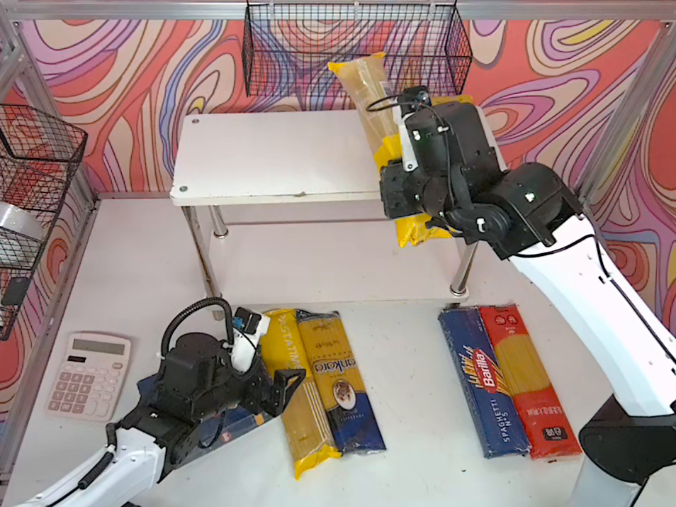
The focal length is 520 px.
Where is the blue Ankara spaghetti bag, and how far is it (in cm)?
(353, 427), 86.1 cm
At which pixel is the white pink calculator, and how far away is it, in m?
(88, 386), 0.904 m
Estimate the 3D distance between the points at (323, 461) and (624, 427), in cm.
49.1
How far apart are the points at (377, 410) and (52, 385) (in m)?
0.57
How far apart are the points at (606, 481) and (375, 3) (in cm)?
78.2
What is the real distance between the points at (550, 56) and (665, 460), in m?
0.83
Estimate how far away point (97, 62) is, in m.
1.01
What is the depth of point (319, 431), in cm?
83.9
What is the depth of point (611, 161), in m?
1.20
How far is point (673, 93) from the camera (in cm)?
99.5
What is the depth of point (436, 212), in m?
0.54
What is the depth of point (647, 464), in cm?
46.4
